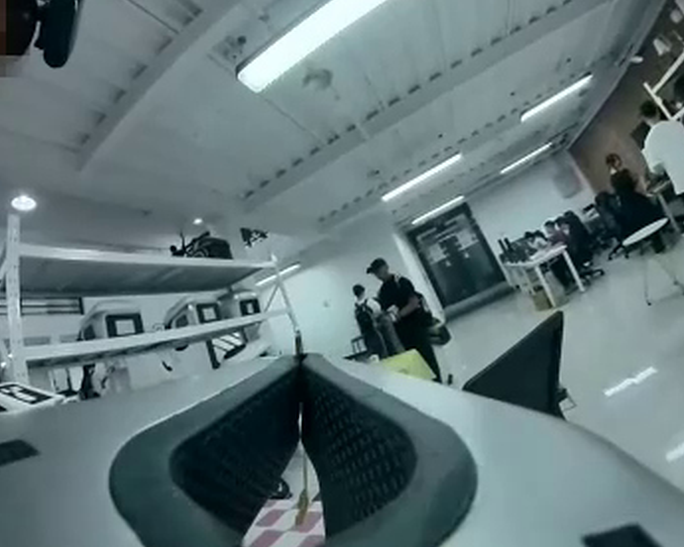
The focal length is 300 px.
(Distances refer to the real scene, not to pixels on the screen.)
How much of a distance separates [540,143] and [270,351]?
18.116 feet

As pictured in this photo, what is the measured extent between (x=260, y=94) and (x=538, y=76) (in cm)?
379.1

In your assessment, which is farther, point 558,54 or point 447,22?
point 558,54

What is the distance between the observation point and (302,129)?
257.5cm

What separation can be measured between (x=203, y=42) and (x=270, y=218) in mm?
2863

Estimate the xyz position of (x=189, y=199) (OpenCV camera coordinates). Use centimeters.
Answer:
(-150.7, -69.9, 265.0)

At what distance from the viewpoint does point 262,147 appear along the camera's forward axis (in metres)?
2.585

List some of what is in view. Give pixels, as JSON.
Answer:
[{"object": "thin handle", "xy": [304, 492]}]

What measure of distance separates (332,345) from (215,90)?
173.02 inches

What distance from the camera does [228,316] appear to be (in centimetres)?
223.2

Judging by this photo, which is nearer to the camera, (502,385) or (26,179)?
(502,385)

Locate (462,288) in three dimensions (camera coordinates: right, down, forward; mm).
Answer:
(2164, 307, 5352)

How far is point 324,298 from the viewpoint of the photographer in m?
5.234

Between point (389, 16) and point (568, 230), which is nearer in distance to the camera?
point (389, 16)

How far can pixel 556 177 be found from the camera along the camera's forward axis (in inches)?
189.01

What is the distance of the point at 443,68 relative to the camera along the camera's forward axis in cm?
243.9

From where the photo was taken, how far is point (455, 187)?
4.949 metres

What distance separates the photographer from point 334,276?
518.1 centimetres
